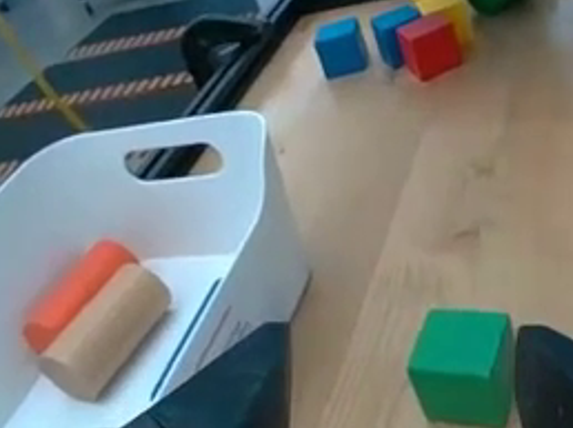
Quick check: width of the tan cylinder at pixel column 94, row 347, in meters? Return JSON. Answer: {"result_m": 0.029}
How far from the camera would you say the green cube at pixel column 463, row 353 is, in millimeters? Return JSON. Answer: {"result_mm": 246}
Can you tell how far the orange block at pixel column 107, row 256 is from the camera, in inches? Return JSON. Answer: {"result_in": 14.2}
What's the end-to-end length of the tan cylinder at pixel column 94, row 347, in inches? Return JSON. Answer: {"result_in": 2.6}
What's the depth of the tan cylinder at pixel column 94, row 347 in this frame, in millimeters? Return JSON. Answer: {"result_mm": 315}
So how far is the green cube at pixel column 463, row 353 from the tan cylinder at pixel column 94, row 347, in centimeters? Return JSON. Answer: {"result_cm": 16.5}
